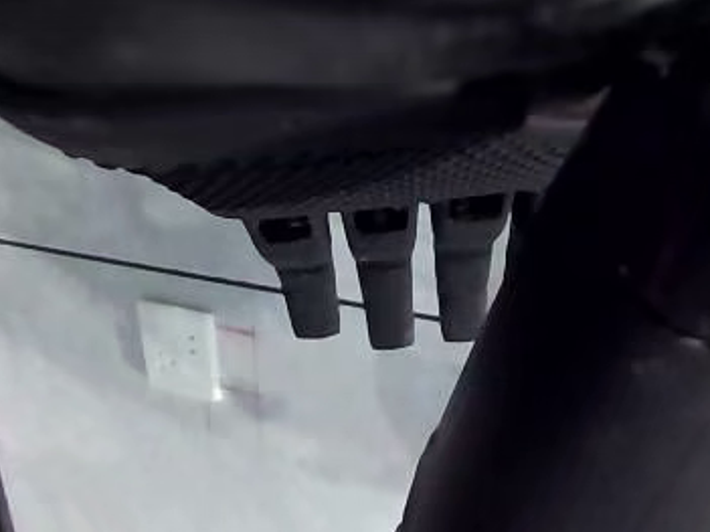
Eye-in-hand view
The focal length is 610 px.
camera range to the point at (300, 423) ... 51.3 cm
measured distance the point at (45, 460) to the point at (300, 423) ... 41.4 cm
viewer distance to the point at (450, 29) ... 5.2 cm
depth reading for the point at (322, 274) ... 16.5 cm
z offset the point at (45, 460) from the point at (452, 124) ... 69.2 cm
spatial distance the point at (452, 124) to the point at (174, 348) ... 55.0 cm
the point at (174, 348) or the point at (344, 59) in front ... The point at (344, 59)
line length the point at (450, 29) to the point at (344, 59) ... 0.9 cm
